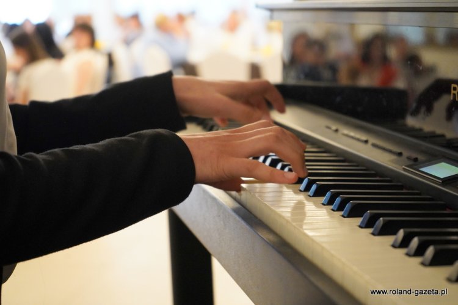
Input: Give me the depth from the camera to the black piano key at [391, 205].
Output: 82.3 centimeters
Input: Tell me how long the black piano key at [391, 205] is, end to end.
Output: 9.0 centimeters
